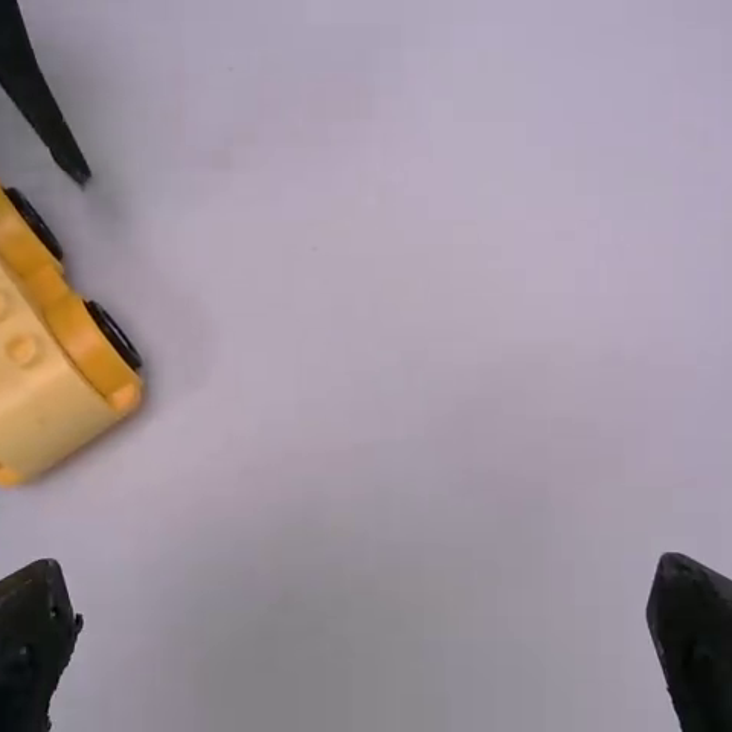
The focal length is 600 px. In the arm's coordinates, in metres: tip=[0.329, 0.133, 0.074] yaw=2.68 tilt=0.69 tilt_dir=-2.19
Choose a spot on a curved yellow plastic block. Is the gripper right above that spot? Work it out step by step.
Curved yellow plastic block: at (25, 380)
Spot straight below the gripper: (322, 548)
Offset right in the image ~ -0.086 m
Offset up in the image ~ 0.049 m
Image right, in the arm's axes = (cos(yaw), sin(yaw)) = (cos(2.68), sin(2.68)) = (-0.895, 0.445)
Image up, in the arm's axes = (-sin(yaw), cos(yaw)) = (-0.445, -0.895)
Move = offset right * image right + offset up * image up = -0.086 * (-0.895, 0.445) + 0.049 * (-0.445, -0.895) = (0.055, -0.082) m
Target = tip + move = (0.329, 0.133) + (0.055, -0.082) = (0.384, 0.051) m
Distance to move = sqrt(0.055**2 + (-0.082)**2) = 0.099 m
Lined up (within 0.02 m)? 0.099 >= 0.02, so no
